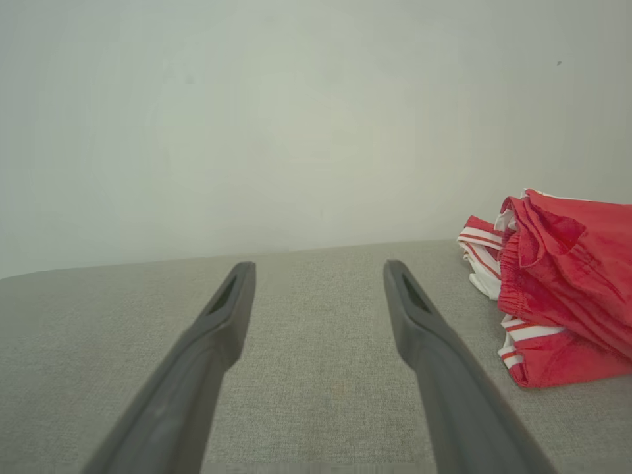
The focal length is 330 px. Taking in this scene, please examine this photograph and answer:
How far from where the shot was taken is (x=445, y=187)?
1.683 feet

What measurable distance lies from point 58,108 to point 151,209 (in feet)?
0.72

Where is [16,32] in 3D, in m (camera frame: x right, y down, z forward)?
(-0.477, -0.325, 0.503)

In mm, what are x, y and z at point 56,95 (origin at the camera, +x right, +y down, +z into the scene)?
(-429, -235, 536)

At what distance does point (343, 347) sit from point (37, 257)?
0.74 metres

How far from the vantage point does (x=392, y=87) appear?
46.3 centimetres

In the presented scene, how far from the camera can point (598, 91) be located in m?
0.43

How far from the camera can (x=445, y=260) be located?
0.35 m

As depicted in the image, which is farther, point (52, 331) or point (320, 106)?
point (320, 106)

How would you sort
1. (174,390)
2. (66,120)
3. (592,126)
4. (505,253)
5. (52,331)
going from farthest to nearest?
1. (66,120)
2. (592,126)
3. (52,331)
4. (505,253)
5. (174,390)

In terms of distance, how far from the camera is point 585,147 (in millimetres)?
458

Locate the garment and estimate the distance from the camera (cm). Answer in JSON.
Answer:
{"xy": [607, 295], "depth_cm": 17.9}

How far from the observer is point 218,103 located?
19.90 inches

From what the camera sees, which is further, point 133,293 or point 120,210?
point 120,210

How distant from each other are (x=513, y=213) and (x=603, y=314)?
11.5 centimetres

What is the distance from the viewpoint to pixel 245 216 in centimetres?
58.1

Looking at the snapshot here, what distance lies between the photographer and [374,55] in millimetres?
450

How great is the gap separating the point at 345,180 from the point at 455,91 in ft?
0.68
